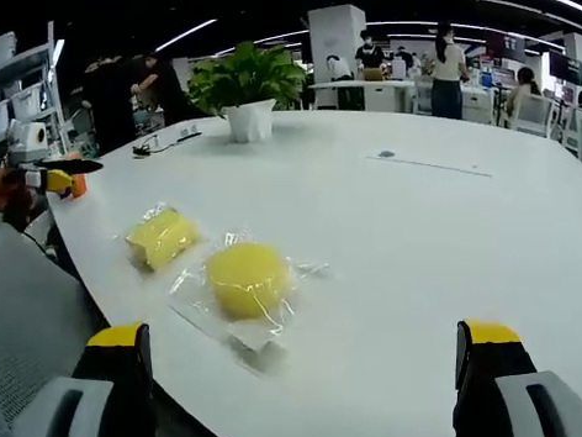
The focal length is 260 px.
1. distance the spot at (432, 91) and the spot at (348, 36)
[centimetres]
332.7 cm
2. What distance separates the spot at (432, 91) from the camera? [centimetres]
215.5 cm
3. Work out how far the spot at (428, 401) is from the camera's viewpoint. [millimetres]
138 mm
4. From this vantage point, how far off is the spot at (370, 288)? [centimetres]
25.0 cm
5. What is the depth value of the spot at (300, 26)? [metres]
4.725 m
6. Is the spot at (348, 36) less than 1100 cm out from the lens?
yes
